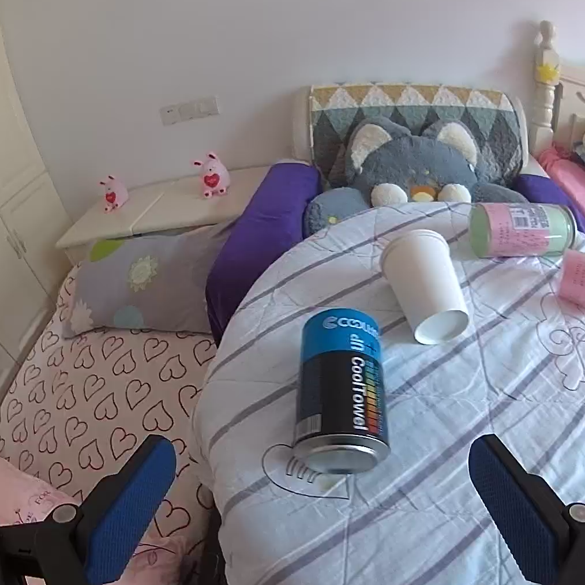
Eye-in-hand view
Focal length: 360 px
Quick check: width of the white paper cup at (x=415, y=261)? Measure in centimeters. Just the number.
=> 5.9
Which object, the white paper cup at (x=415, y=261) or the grey plush toy, has more distance to the camera?
=> grey plush toy
What is the real-world size of the white paper cup at (x=415, y=261) at its longest? Measure in centimeters. Just the number.
=> 10.9
Estimate depth: the heart-print sheet at (x=82, y=402). Measure in centimeters. Just the number.
=> 85.8
